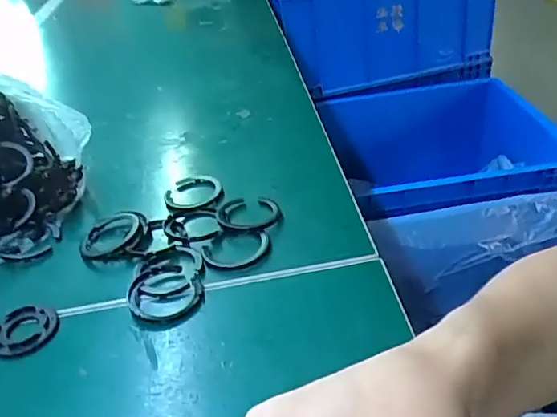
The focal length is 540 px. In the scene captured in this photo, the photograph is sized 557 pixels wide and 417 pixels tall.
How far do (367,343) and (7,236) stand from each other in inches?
11.80

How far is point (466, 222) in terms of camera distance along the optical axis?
865 mm

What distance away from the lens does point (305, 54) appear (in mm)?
1155

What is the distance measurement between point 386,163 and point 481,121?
25.6 cm

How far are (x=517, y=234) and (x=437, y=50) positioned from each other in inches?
24.17

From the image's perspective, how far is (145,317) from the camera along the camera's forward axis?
0.35 meters

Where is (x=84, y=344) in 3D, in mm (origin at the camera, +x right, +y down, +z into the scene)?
(-125, 87, 348)

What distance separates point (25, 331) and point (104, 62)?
103.5 centimetres

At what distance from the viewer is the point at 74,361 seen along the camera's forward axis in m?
0.34

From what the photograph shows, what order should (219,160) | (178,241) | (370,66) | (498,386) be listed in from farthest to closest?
(370,66) → (219,160) → (178,241) → (498,386)

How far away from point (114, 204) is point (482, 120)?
3.630 ft

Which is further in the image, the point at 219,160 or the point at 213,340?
the point at 219,160

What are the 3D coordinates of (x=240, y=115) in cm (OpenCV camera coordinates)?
(-4.1, -10.0, 58.3)

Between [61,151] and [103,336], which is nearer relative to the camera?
[103,336]

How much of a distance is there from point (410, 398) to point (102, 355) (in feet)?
0.70

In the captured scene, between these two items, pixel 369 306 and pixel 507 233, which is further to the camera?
pixel 507 233

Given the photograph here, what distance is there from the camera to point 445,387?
20.0cm

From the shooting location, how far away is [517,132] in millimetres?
1420

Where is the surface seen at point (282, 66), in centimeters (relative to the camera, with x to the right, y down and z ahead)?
(0.6, -18.4, 70.1)

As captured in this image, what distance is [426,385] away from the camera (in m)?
0.20

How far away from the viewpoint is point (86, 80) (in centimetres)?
138.0

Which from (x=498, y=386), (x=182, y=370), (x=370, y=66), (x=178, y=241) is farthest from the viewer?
(x=370, y=66)

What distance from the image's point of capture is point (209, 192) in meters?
0.47
